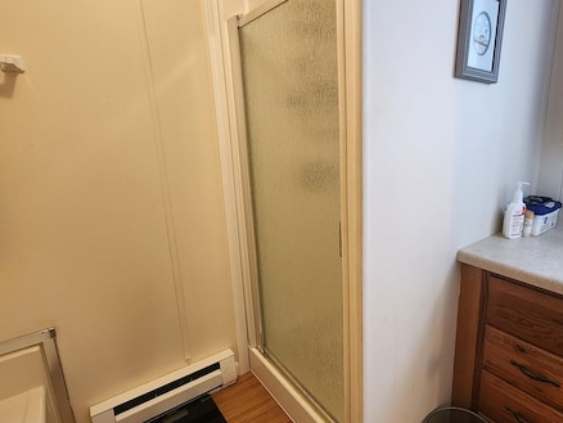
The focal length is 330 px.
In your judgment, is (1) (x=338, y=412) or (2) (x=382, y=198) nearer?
(2) (x=382, y=198)

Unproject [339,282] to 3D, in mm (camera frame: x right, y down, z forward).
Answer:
(213, 248, 1143)

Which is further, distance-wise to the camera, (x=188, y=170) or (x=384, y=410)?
(x=188, y=170)

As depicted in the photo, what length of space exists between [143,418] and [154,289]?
0.57 m

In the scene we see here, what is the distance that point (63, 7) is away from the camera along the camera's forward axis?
1270 millimetres

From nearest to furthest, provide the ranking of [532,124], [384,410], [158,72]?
[384,410]
[532,124]
[158,72]

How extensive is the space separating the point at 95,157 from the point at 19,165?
0.22m

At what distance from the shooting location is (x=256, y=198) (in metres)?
1.65

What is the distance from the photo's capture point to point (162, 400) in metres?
1.62

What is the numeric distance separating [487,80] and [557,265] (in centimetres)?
60

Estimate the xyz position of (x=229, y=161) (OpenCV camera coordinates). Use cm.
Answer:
(-22, -23, 161)

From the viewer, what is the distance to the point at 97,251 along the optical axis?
1.45 metres

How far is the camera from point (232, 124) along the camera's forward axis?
1.58 meters

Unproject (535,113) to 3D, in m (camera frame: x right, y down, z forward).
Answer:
(1.02, -0.39, 1.19)

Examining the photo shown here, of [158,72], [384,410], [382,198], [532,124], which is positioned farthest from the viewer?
[158,72]

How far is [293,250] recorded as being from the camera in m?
1.41

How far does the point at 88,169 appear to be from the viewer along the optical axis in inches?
54.6

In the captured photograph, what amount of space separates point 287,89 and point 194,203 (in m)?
0.69

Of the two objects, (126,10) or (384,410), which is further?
(126,10)

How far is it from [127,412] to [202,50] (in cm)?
160

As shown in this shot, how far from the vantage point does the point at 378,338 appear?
90 cm

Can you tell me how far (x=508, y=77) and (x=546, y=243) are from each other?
60cm

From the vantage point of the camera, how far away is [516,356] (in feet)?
3.07
